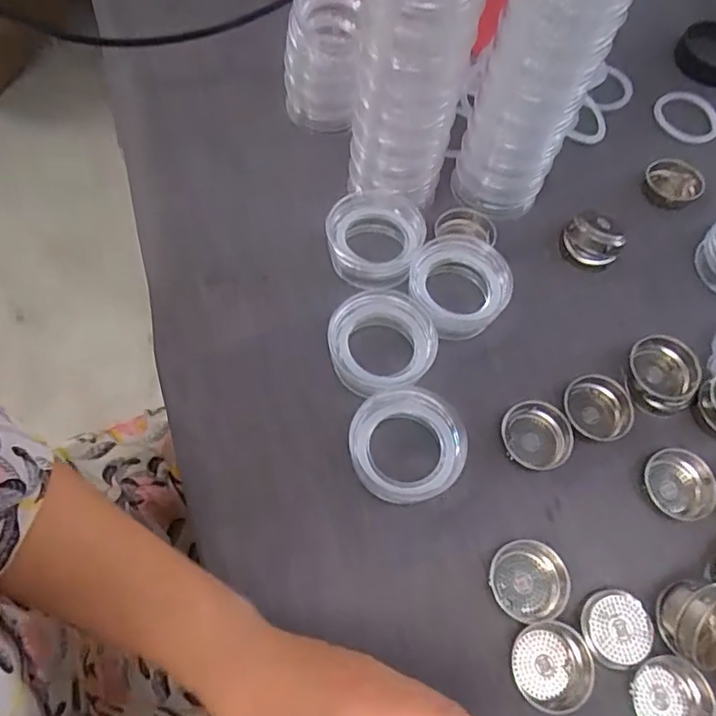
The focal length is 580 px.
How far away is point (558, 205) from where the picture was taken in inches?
18.60

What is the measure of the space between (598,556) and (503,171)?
275 millimetres

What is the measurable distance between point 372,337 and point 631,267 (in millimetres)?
210

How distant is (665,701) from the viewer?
0.316 m

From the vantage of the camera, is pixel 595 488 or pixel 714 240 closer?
pixel 595 488

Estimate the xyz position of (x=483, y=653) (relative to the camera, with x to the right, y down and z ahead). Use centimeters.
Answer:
(7.1, 16.7, 32.0)

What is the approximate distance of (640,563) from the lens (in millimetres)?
347

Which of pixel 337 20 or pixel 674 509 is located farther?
pixel 337 20

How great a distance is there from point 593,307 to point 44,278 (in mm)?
1226

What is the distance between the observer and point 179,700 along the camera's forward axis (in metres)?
0.438

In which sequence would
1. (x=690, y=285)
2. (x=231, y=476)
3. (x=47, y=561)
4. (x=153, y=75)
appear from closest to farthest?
1. (x=47, y=561)
2. (x=231, y=476)
3. (x=690, y=285)
4. (x=153, y=75)

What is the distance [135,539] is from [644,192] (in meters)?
0.458

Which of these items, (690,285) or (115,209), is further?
(115,209)

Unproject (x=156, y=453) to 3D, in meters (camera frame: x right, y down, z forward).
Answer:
(-0.179, 0.086, 0.515)

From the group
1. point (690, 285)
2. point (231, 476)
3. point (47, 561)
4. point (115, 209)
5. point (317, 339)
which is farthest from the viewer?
point (115, 209)

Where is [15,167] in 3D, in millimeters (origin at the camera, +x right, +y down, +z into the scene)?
(-831, -459, 1431)

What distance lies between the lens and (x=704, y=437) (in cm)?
38.7

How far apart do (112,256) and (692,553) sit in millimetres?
1199

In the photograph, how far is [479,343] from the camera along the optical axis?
40.8 cm

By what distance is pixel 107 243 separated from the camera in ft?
4.073

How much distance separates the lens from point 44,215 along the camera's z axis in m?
1.344

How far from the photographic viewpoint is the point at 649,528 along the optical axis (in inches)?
14.11

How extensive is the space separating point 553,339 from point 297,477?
0.697 ft
